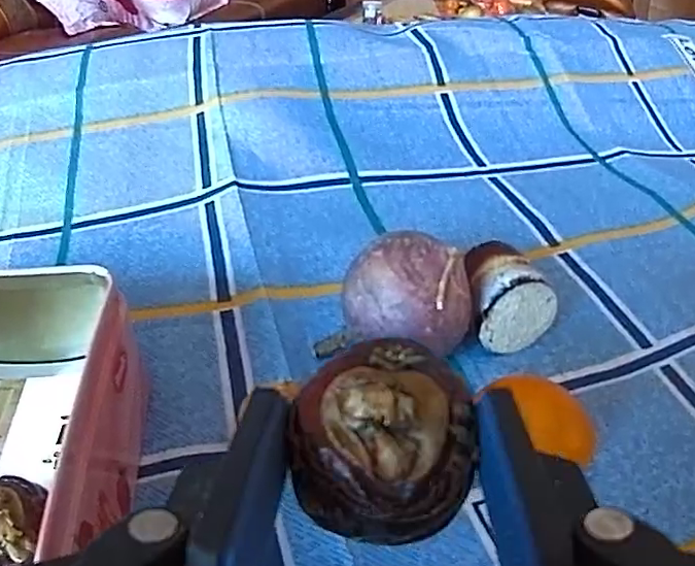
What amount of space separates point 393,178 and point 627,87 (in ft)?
0.704

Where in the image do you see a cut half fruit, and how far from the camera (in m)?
(513, 300), 0.219 m

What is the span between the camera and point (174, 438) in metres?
0.201

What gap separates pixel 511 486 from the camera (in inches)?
3.53

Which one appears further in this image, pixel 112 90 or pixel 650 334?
pixel 112 90

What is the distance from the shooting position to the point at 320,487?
11.0 cm

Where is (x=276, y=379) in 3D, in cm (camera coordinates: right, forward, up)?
(-2.6, 22.3, -3.5)

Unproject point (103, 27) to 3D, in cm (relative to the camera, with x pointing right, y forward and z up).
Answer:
(-85.6, 193.7, 86.8)

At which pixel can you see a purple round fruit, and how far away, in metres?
[407, 293], 0.202 metres

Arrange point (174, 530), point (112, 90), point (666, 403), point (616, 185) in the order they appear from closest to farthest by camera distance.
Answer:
point (174, 530) → point (666, 403) → point (616, 185) → point (112, 90)

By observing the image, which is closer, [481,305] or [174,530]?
[174,530]

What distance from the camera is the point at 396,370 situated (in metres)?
0.118

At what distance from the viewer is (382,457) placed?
10.7cm

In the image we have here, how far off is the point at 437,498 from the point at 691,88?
43.6 cm

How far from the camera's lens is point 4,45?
1.856 metres

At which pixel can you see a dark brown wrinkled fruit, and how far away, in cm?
(381, 439), 10.7 cm

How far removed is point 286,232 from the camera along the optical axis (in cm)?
29.0

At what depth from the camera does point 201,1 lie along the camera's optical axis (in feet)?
7.820

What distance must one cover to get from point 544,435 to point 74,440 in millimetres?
127

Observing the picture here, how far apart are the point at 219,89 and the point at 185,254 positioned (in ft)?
0.431

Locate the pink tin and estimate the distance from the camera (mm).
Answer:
(101,357), 173 mm
